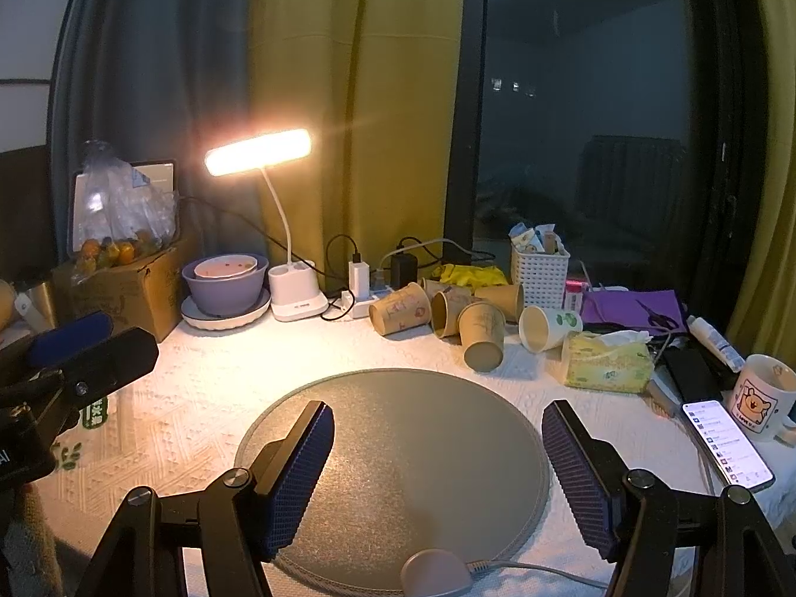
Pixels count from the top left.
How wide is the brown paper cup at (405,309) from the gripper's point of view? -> The real-world width of the brown paper cup at (405,309) is close to 0.060 m.
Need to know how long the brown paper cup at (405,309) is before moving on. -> End to end, the brown paper cup at (405,309) spans about 0.097 m.
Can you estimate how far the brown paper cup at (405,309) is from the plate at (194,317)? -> Going straight from the plate at (194,317) to the brown paper cup at (405,309) covers 0.369 m.
